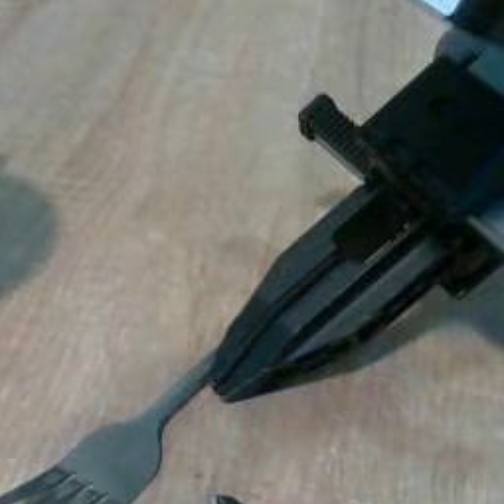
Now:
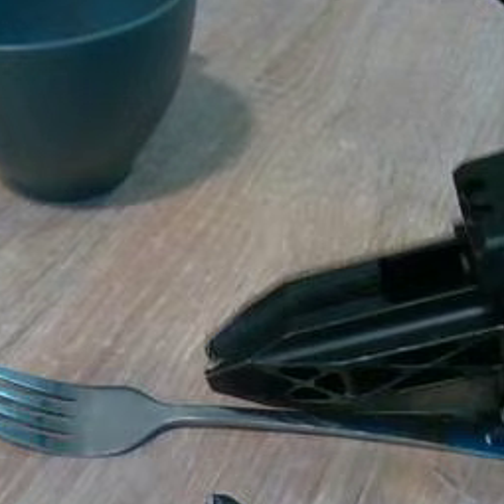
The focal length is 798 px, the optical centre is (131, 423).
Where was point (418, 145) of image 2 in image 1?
[223, 228]
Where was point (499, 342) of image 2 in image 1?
moved
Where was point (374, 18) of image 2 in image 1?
[168, 98]
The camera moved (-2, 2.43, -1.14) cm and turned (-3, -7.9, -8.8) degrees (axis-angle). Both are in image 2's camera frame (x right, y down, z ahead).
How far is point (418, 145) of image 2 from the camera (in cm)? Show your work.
In image 1: (223, 228)
Lens distortion: small
With the camera's turn undone = (223, 228) rotated by (3, 7.9, 8.8) degrees = (372, 203)
Shift in y = 203 - 145 = 58 px
Pixels from centre = 203 - 423 = -220 px
Depth = (focal length * move down - pixels from centre * move ahead) / shift = (798 * 2.43 - (-220) * (-1.14)) / 58 = (1939.14 - 250.8) / 58 = 1688.34 / 58 = 29.1 cm
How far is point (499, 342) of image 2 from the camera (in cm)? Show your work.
In image 1: it moved, so can't triangulate
Estimated depth ~ 17.3 cm
